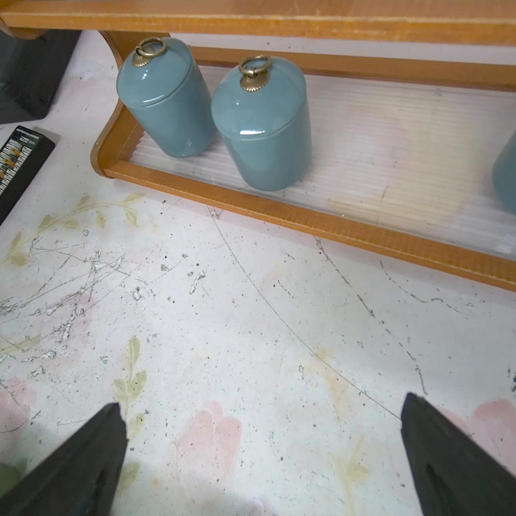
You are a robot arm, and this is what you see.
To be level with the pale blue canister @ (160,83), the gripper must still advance 21.6 centimeters.
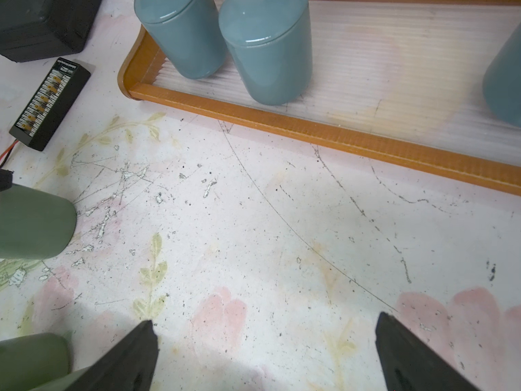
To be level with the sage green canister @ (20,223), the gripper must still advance 14.8 centimeters.
